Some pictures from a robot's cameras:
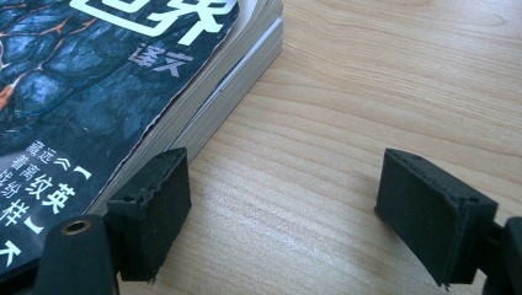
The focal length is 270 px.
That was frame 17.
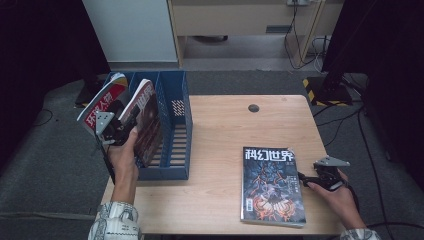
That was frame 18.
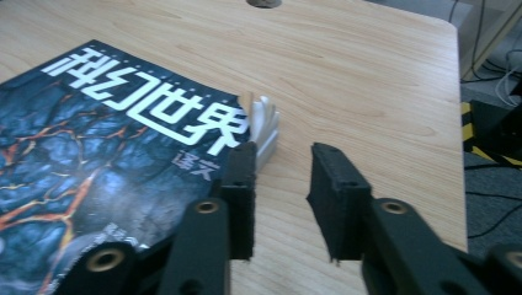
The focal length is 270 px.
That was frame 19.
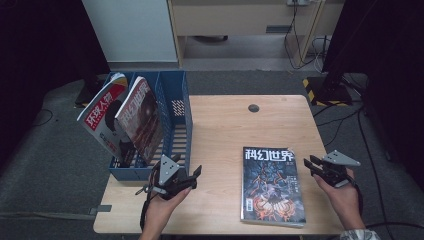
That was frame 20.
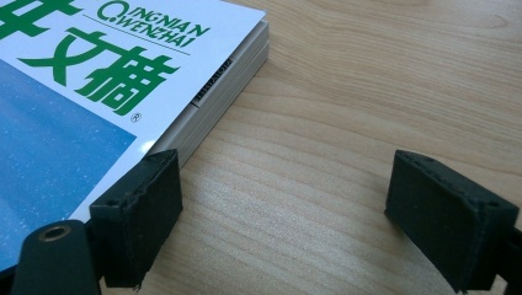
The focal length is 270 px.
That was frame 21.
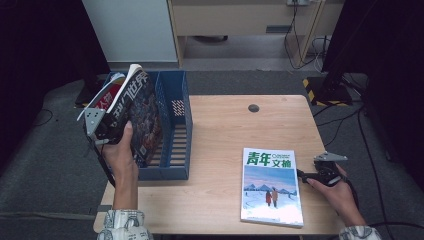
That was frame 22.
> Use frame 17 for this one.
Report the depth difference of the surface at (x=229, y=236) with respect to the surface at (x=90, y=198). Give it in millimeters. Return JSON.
{"answer_mm": 24}
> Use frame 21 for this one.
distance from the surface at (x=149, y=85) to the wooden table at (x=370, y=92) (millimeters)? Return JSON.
{"answer_mm": 98}
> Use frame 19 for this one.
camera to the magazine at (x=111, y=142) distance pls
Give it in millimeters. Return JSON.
{"answer_mm": 160}
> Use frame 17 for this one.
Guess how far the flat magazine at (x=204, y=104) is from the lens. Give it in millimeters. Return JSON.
{"answer_mm": 103}
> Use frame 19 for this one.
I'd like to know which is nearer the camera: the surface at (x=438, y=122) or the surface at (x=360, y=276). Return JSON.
{"answer": "surface at (x=360, y=276)"}
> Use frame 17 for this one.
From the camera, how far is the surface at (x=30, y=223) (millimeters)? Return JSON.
{"answer_mm": 72}
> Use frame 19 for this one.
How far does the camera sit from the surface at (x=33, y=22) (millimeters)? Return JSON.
{"answer_mm": 293}
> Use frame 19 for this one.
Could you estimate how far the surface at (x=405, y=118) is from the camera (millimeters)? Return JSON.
{"answer_mm": 227}
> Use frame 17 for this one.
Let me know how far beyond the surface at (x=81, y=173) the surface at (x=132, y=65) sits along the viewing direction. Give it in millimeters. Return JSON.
{"answer_mm": 23}
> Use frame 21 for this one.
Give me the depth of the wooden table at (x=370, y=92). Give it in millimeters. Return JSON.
{"answer_mm": 127}
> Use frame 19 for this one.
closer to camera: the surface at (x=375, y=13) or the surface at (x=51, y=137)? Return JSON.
{"answer": "surface at (x=51, y=137)"}
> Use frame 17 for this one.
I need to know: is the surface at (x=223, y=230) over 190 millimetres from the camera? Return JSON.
{"answer": false}
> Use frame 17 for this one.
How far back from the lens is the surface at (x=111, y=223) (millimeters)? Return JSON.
{"answer_mm": 59}
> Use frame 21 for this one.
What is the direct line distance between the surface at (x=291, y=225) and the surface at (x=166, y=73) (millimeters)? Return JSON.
{"answer_mm": 75}
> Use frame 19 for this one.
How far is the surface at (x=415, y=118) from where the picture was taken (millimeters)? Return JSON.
{"answer_mm": 228}
